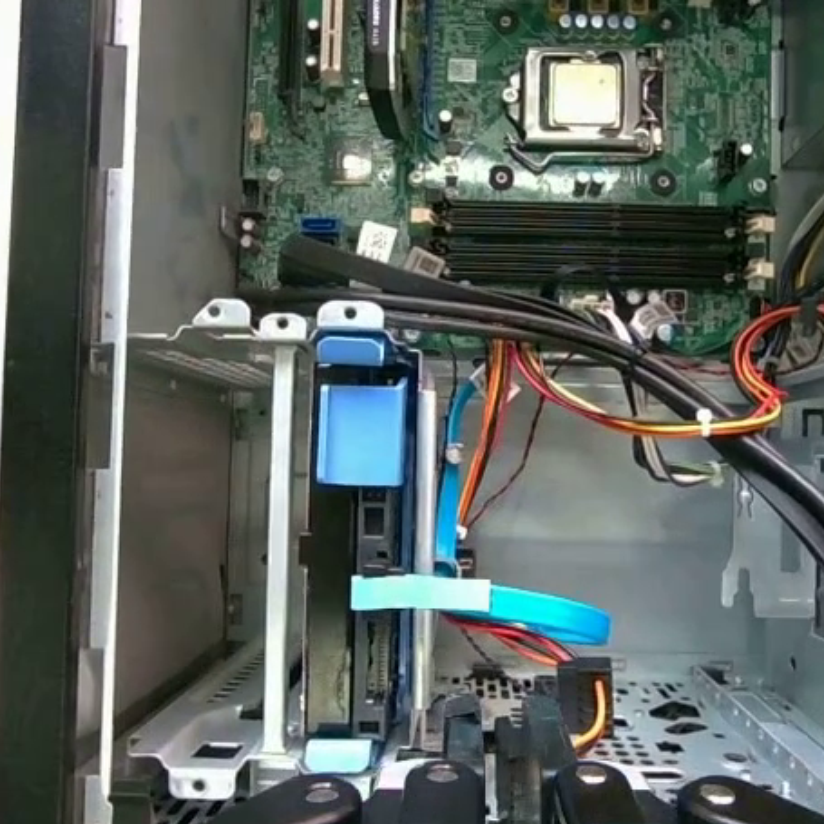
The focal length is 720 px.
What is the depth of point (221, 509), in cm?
32.5
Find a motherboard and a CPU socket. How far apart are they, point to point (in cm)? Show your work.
Motherboard: pixel (571, 149), depth ≈ 32.7 cm
CPU socket: pixel (578, 104), depth ≈ 32.6 cm
Gap in the image plane ≈ 2.1 cm
Depth gap = 32.7 - 32.6 = 0.1 cm
Distance = √(gap in the image plane² + depth gap²) = √(2.1² + 0.1²) = 2.1 cm
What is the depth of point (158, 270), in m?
0.244
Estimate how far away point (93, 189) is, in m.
0.175
